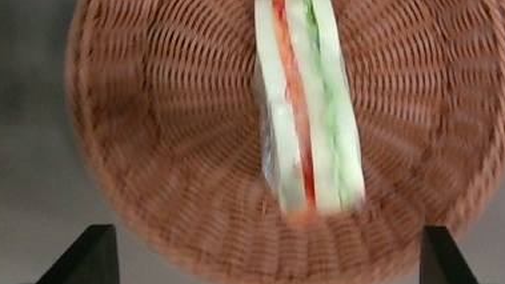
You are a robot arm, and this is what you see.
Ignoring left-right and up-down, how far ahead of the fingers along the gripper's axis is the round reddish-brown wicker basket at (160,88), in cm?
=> 21.5cm
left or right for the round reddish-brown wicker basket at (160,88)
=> left
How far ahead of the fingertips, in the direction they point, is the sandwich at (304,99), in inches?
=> 5.2in
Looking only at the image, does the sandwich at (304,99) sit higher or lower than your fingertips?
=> higher
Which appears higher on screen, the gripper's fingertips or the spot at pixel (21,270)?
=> the gripper's fingertips
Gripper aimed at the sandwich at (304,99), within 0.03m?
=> yes
